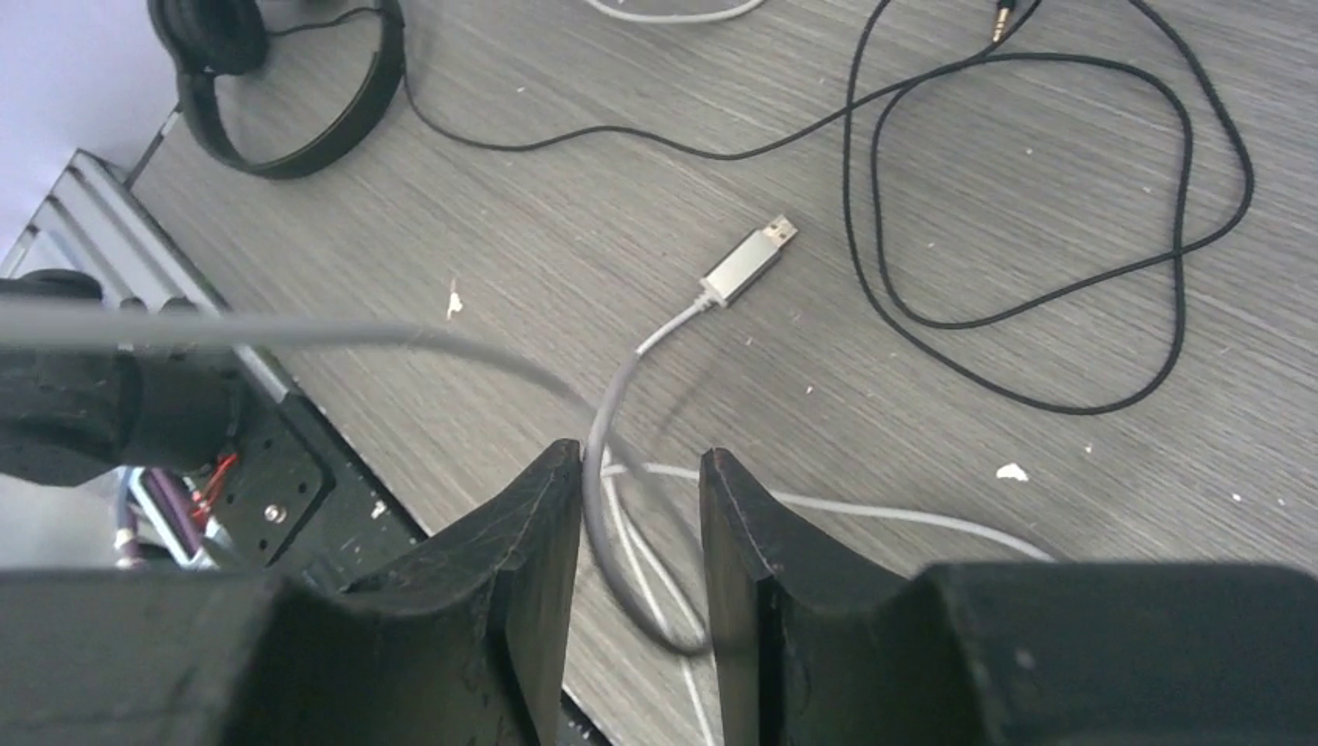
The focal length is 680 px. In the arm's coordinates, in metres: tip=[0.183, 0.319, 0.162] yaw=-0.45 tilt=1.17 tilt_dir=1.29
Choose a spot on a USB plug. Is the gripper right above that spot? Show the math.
USB plug: pixel (757, 252)
Spot straight below the gripper: (776, 510)
Error right in the image ≈ 0.001 m
Error up in the image ≈ 0.114 m
Image right, in the arm's axes = (cos(yaw), sin(yaw)) = (cos(-0.45), sin(-0.45)) = (0.900, -0.435)
Image up, in the arm's axes = (-sin(yaw), cos(yaw)) = (0.435, 0.900)
Move = error right × image right + error up × image up = 0.001 × (0.900, -0.435) + 0.114 × (0.435, 0.900) = (0.050, 0.102) m
New position = tip + move = (0.183, 0.319) + (0.050, 0.102) = (0.233, 0.421) m
Length of the move = √(0.050² + 0.102²) = 0.114 m
Lined up (within 0.02 m)? 0.114 ≥ 0.02, so no
